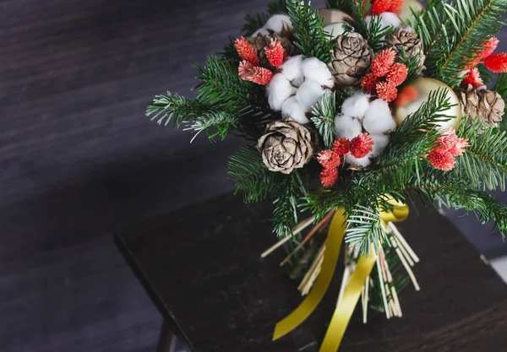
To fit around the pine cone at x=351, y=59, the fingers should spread two inches.
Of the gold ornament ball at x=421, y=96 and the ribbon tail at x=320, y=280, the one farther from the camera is the ribbon tail.
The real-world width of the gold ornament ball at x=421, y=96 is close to three inches.
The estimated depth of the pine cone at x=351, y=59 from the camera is forty inches.
